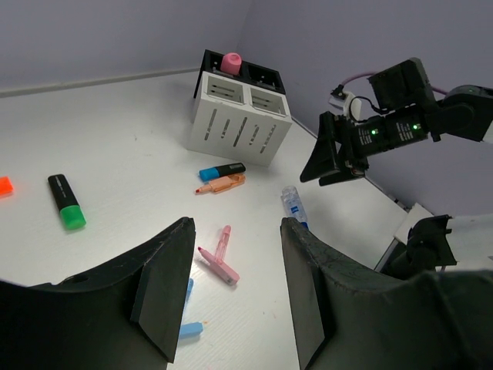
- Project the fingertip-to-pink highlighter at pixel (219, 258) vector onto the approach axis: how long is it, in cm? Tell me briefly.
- The pink highlighter at pixel (219, 258): 12.6 cm.
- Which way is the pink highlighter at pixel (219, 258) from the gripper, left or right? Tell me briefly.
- Hmm, left.
